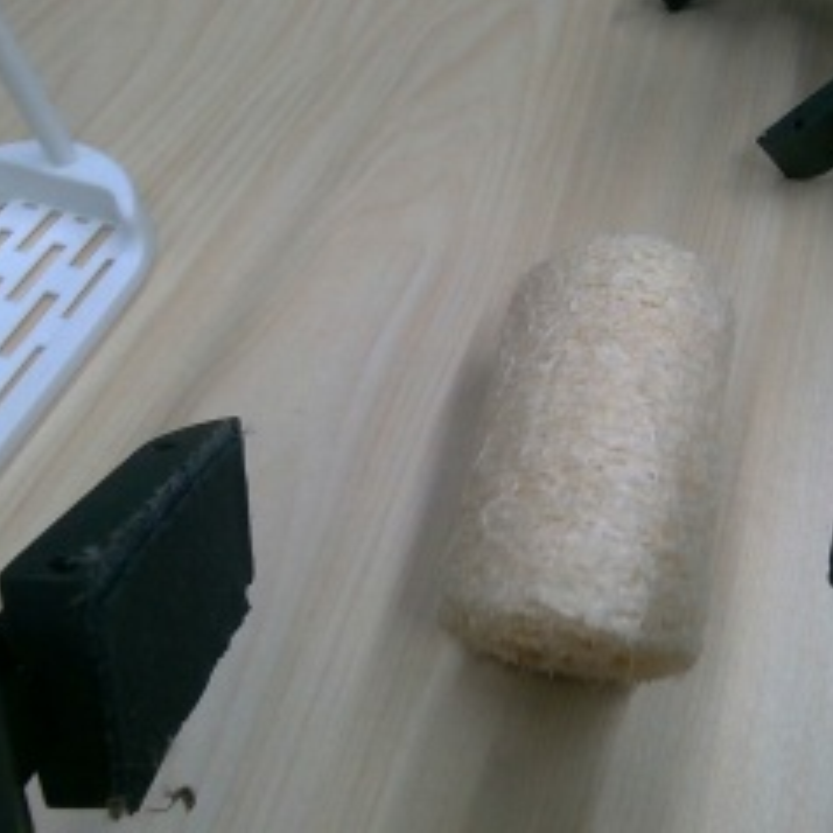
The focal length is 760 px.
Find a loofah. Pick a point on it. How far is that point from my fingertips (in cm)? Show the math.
Where the fingertips would meet: at (540, 463), depth: about 11.4 cm
Loofah: at (600, 453), depth: about 12.8 cm
Ahead = object depth - fingertip depth = 12.8 - 11.4 = 1.4 cm
Right of the fingertips: about 1.1 cm
Down from the fingertips: about -0.1 cm
Distance = sqrt(ahead^2 + right^2 + down^2) = sqrt(1.4^2 + 1.1^2 + (-0.1)^2) = 1.8 cm
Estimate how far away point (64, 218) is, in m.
0.22
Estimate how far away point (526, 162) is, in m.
0.24
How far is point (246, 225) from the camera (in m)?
0.22
